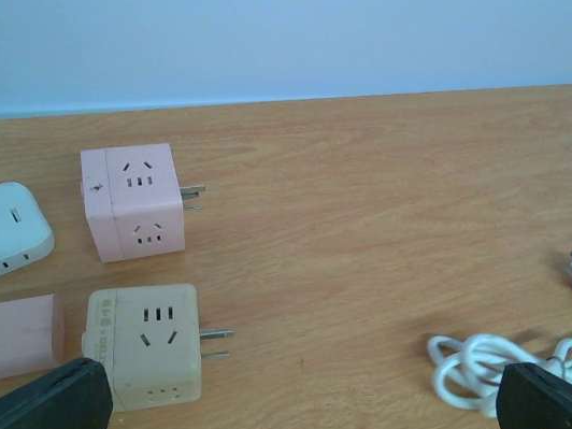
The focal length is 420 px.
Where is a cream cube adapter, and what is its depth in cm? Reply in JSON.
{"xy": [141, 332], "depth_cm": 22.0}
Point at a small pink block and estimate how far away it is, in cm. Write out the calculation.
Pixel: (15, 335)
Edges: (8, 301), (19, 373)
Apparent span = √((19 - 8)² + (373 - 301)²) = 73 px
Physical span ≈ 4.2 cm
Depth = focal length · physical span / apparent span = 420 · 4.2 / 73 = 24.2 cm
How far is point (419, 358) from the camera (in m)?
0.306
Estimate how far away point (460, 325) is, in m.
0.330
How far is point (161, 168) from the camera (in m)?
0.285
